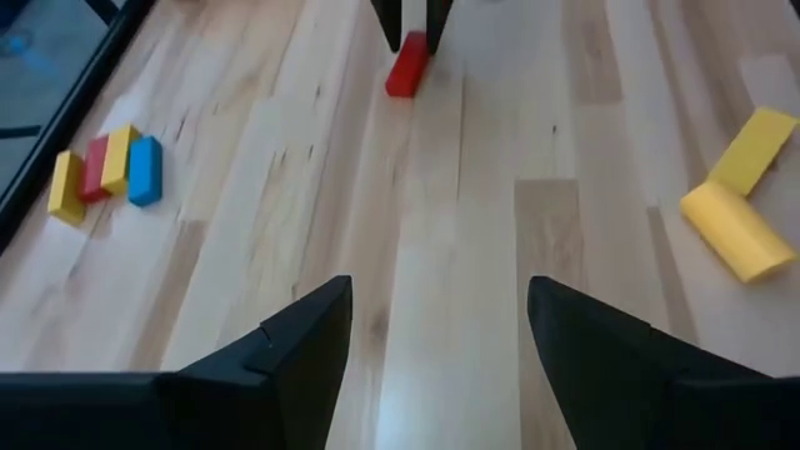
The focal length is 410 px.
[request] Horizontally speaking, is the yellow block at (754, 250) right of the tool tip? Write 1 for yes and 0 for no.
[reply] 1
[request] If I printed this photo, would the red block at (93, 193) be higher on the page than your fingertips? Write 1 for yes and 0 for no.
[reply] 1.
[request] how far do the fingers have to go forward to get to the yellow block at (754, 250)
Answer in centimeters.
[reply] 11.5 cm.
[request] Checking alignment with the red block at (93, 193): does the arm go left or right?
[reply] Left.
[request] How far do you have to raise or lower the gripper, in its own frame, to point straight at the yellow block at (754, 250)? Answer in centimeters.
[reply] 3.4 cm down.
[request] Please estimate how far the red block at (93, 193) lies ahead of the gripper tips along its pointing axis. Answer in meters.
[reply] 0.285 m.
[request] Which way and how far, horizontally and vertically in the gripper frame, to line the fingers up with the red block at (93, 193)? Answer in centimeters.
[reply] 31.7 cm left, 4.6 cm down.
